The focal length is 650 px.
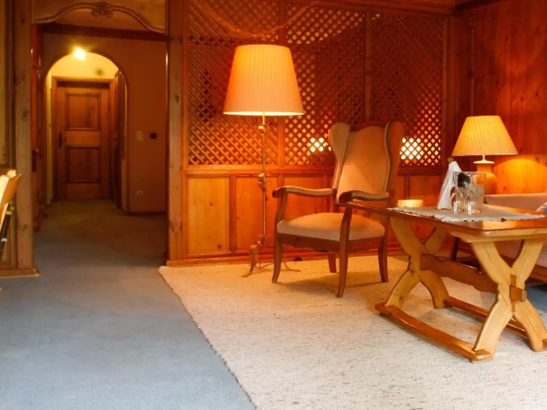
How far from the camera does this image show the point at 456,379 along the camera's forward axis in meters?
2.41

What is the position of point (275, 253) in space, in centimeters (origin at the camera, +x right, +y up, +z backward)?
(2, -32, -426)

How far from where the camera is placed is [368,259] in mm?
5130

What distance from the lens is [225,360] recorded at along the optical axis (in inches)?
108

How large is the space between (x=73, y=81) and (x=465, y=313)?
9275 millimetres

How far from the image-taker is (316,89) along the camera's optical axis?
207 inches

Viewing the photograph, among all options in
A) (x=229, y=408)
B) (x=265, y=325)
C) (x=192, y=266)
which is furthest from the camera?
(x=192, y=266)

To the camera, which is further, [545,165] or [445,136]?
[445,136]

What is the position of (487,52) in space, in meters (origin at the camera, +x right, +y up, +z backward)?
(1.79, 1.28, -5.20)

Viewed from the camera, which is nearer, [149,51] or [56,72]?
[149,51]

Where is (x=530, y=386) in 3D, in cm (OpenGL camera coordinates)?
(95, -67, -230)

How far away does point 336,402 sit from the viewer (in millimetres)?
2234

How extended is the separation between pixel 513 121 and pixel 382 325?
2.47m

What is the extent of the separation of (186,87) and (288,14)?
1.02m

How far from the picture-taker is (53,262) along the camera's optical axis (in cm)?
526

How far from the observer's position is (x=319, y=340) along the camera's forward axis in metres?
2.97

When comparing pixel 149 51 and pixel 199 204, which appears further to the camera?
pixel 149 51

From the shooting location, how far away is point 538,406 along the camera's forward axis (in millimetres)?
2115

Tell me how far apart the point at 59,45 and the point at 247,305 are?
5.77m

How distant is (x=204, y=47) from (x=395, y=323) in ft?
9.13

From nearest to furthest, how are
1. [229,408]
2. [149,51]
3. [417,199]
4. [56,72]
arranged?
[229,408] < [417,199] < [149,51] < [56,72]

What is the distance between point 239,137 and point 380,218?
58.1 inches

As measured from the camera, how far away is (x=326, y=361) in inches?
105
